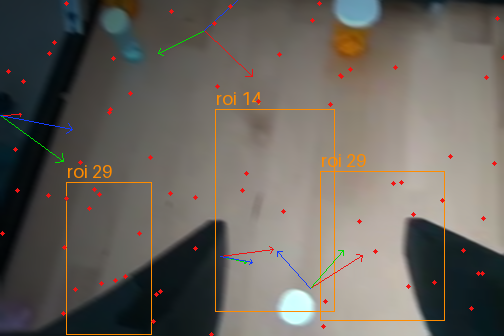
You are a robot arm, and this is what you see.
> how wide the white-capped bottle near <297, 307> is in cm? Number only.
2.9
